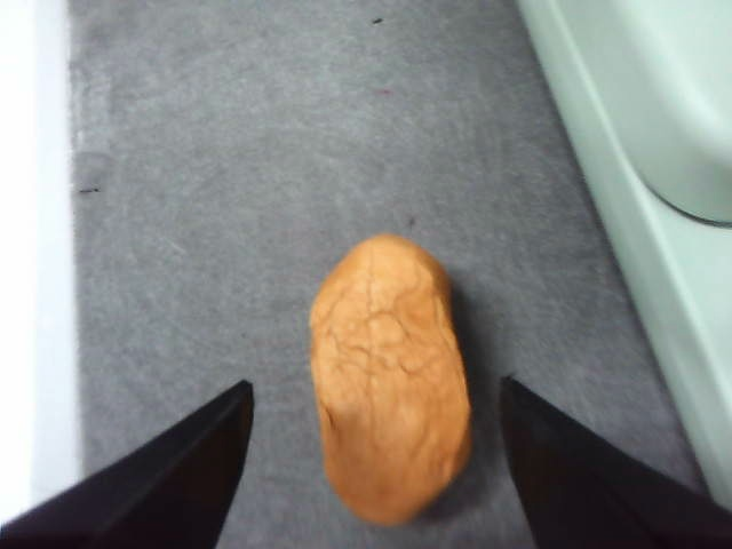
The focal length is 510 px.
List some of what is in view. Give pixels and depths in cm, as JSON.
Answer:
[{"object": "potatoes", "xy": [389, 373], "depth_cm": 15.3}]

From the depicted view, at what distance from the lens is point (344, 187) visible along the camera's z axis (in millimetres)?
228

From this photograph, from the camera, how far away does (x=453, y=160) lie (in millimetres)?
230

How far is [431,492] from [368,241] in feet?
0.265

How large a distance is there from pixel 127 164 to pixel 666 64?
215 mm

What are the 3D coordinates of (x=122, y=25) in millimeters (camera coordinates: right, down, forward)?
(-129, -126, 265)

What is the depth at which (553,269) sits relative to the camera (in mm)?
211

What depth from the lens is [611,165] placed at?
172 mm

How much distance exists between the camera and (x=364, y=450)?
0.488 feet

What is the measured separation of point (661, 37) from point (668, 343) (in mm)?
89

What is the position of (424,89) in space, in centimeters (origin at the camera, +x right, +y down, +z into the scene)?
(2.3, -8.6, 24.4)

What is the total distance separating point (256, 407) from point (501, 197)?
0.437 feet

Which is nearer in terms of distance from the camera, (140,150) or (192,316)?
(192,316)

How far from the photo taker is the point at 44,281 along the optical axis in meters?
0.218

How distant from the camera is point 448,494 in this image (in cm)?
18.5

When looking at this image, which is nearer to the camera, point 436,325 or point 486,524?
point 436,325

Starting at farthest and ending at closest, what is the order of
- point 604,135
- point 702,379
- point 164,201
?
point 164,201
point 604,135
point 702,379

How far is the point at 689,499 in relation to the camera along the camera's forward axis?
0.074 metres
